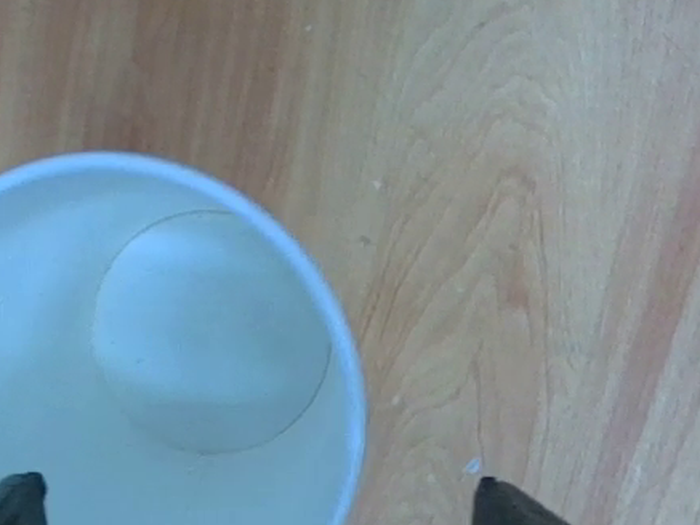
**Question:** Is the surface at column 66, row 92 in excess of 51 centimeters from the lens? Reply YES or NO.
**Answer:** NO

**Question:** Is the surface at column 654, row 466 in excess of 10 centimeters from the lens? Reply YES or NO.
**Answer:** YES

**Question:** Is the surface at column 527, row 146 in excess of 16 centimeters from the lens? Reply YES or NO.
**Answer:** YES

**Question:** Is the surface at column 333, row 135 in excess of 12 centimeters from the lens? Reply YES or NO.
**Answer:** YES

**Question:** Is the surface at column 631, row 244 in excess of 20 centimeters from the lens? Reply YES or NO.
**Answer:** YES

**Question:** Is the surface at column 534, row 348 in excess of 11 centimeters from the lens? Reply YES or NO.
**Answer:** YES

